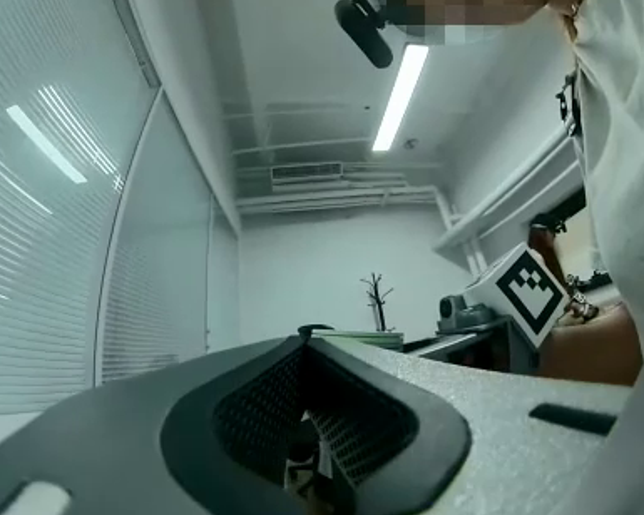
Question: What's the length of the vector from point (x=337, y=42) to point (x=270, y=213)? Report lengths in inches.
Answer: ~94.1 in

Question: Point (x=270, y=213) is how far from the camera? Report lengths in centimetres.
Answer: Roughly 355.6 cm.

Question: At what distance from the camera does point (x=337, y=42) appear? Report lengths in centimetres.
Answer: Estimated at 178.7 cm.

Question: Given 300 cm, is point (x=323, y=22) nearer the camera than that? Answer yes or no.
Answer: Yes

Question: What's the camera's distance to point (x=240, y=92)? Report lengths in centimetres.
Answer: I'd say 223.8 cm.

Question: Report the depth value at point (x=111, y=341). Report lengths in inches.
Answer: The camera is 28.2 in from point (x=111, y=341).

